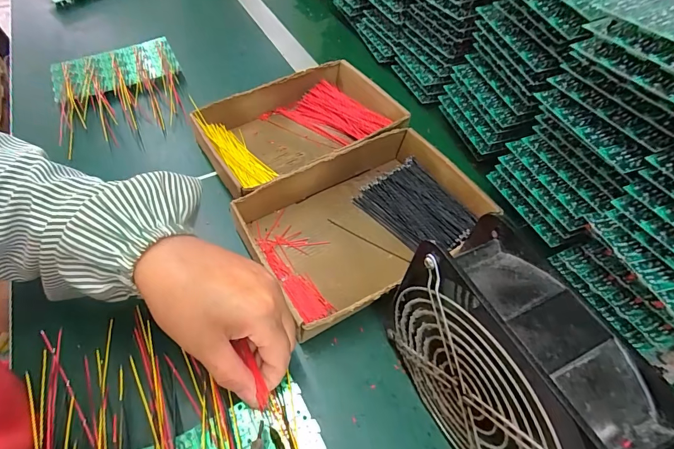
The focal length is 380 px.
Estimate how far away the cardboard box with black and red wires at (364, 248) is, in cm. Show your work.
Opposite edges: (265, 267), (453, 163)
Actual span: about 22.0 cm
Apparent span = sqrt((453 - 265)^2 + (267 - 163)^2) = 215 px
Distance from the camera = focal length * actual span / apparent span = 380 * 22.0 / 215 = 38.9 cm
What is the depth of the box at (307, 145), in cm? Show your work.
Opposite edges: (207, 158), (376, 84)
Actual span: about 22.8 cm
Apparent span = sqrt((376 - 207)^2 + (158 - 84)^2) = 184 px
Distance from the camera = focal length * actual span / apparent span = 380 * 22.8 / 184 = 47.1 cm
